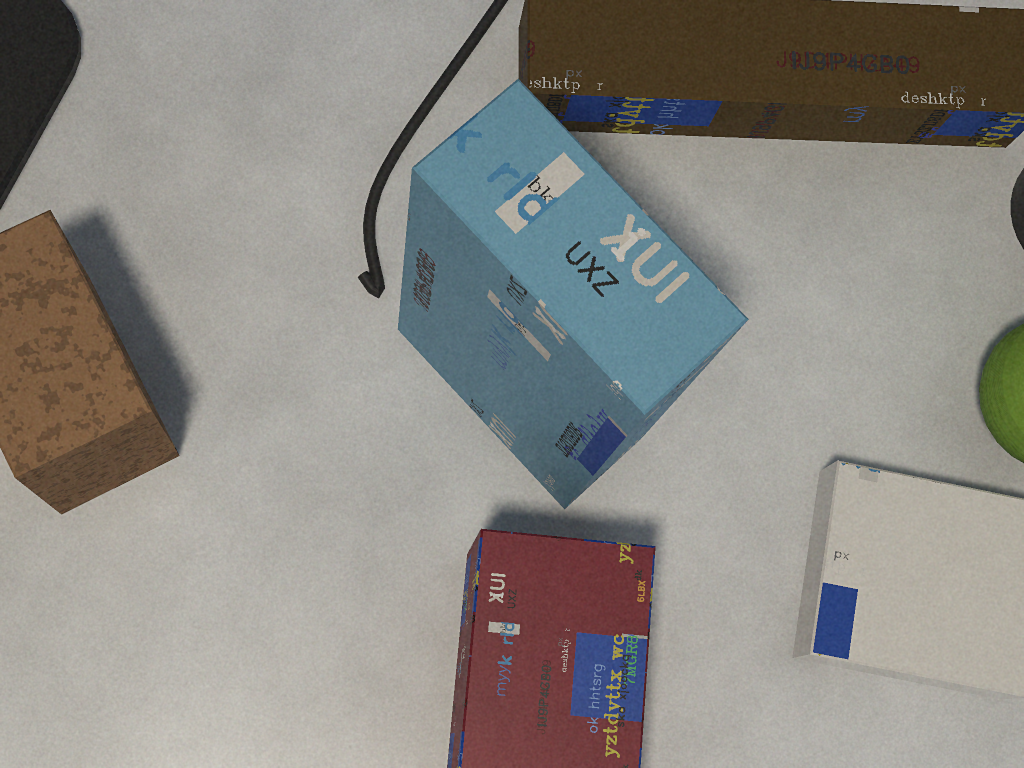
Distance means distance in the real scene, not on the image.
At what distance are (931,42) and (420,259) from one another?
0.239 meters

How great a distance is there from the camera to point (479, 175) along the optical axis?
44.9cm

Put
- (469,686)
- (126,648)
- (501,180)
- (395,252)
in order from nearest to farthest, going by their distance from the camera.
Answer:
1. (501,180)
2. (469,686)
3. (126,648)
4. (395,252)

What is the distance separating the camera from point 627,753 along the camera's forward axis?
523mm

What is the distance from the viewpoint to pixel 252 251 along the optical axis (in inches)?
24.56

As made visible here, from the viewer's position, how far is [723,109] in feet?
2.043

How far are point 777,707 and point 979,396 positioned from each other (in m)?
0.147

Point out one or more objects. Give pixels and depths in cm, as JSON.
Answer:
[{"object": "box", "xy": [551, 294], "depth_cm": 44.4}]

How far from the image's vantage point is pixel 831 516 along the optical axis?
59.5 centimetres

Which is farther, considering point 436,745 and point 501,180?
point 436,745

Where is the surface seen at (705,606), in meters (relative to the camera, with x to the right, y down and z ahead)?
(0.072, 0.083, 0.610)

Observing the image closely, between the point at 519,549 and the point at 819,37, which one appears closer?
the point at 519,549

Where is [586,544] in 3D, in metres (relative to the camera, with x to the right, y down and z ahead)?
(0.025, 0.053, 0.537)

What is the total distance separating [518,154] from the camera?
1.481 ft

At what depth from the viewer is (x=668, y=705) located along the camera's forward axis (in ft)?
1.970

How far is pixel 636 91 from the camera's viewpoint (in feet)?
2.006

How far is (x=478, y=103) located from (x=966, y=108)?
0.618ft

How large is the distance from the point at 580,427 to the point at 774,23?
20.8cm
